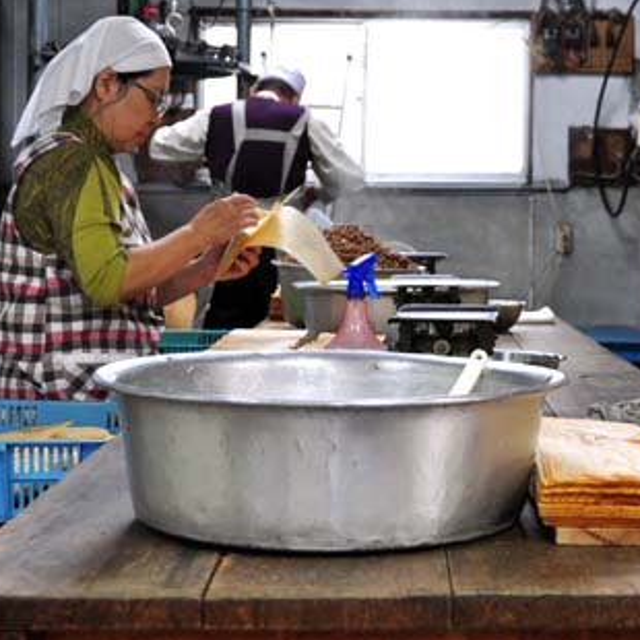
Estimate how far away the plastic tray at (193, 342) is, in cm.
354.7
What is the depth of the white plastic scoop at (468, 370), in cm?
141.3
